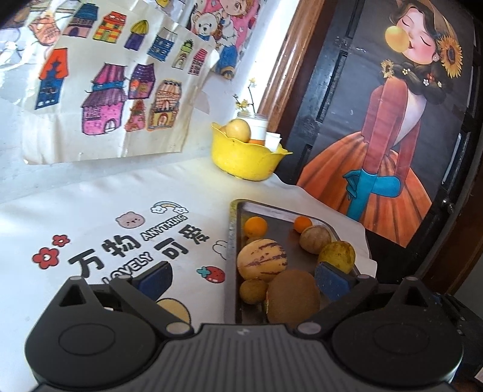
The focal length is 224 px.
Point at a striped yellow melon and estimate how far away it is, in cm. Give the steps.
Pixel: (261, 259)
Endpoints: (240, 276), (281, 245)
Span in pixels = sqrt((281 - 240)^2 + (276 - 245)^2) = 51 px
Real span ≈ 5.2 cm
Depth = focal length * real span / span in pixels = 224 * 5.2 / 51 = 22.8 cm
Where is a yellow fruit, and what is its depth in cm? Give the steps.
Pixel: (238, 130)
Endpoints: (225, 125), (250, 133)
Span in pixels = sqrt((250 - 225)^2 + (133 - 125)^2) = 26 px
Real span ≈ 5.7 cm
Depth = focal length * real span / span in pixels = 224 * 5.7 / 26 = 49.1 cm
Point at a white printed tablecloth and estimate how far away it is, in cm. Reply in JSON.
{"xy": [120, 217], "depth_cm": 25.9}
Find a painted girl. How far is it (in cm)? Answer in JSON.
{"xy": [393, 120], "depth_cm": 68.5}
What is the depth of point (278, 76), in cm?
57.7
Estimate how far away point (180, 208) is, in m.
0.34
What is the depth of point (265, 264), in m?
0.22
